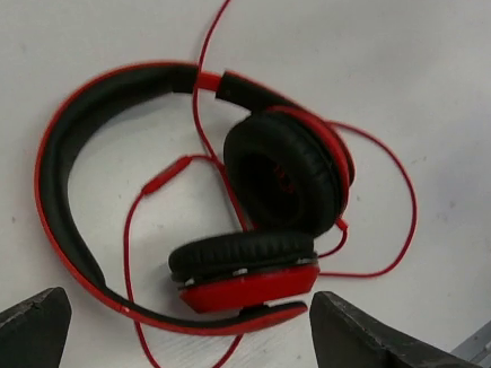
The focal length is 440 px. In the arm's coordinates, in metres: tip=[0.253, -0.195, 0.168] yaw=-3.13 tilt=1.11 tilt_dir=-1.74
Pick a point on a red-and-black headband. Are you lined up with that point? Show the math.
Red-and-black headband: pixel (128, 87)
Going straight down, the gripper lands at: (130, 315)
Gap right in the image ≈ -0.006 m
Gap up in the image ≈ 0.145 m
Image right, in the arm's axes = (cos(yaw), sin(yaw)) = (cos(-3.13), sin(-3.13)) = (-1.000, -0.012)
Image up, in the arm's axes = (-sin(yaw), cos(yaw)) = (0.012, -1.000)
Move = gap right · image right + gap up · image up = -0.006 · (-1.000, -0.012) + 0.145 · (0.012, -1.000) = (0.008, -0.145) m
Goal = tip + move = (0.253, -0.195) + (0.008, -0.145) = (0.261, -0.340) m
Distance to move = √(0.008² + (-0.145)²) = 0.145 m
Lined up (within 0.02 m)? 0.145 ≥ 0.02, so no
